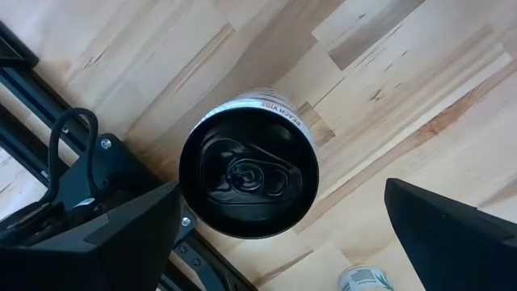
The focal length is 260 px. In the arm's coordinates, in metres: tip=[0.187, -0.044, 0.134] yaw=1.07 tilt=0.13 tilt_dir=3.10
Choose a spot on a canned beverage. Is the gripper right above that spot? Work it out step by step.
Canned beverage: at (248, 162)
Spot straight below the gripper: (284, 193)
Gap right in the image: about -0.014 m
Gap up in the image: about 0.014 m
Image right, in the arm's axes = (cos(yaw), sin(yaw)) = (cos(1.07), sin(1.07)) = (0.480, 0.877)
Image up, in the arm's axes = (-sin(yaw), cos(yaw)) = (-0.877, 0.480)
Move = gap right * image right + gap up * image up = -0.014 * (0.480, 0.877) + 0.014 * (-0.877, 0.480) = (-0.019, -0.006) m
Goal = tip + move = (0.187, -0.044) + (-0.019, -0.006) = (0.168, -0.050) m
Length of the move = sqrt((-0.019)^2 + (-0.006)^2) = 0.01992 m
Lined up (within 0.02 m)? 0.01992 < 0.02, so yes
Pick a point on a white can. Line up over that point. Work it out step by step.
White can: at (363, 278)
Spot straight below the gripper: (284, 193)
Gap right in the image: about 0.089 m
Gap up in the image: about -0.152 m
Image right, in the arm's axes = (cos(yaw), sin(yaw)) = (cos(1.07), sin(1.07)) = (0.480, 0.877)
Image up, in the arm's axes = (-sin(yaw), cos(yaw)) = (-0.877, 0.480)
Move = gap right * image right + gap up * image up = 0.089 * (0.480, 0.877) + (-0.152) * (-0.877, 0.480) = (0.176, 0.005) m
Goal = tip + move = (0.187, -0.044) + (0.176, 0.005) = (0.363, -0.039) m
Length of the move = sqrt(0.176^2 + 0.005^2) = 0.176 m
Already lined up (within 0.02 m)? 0.176 >= 0.02, so no
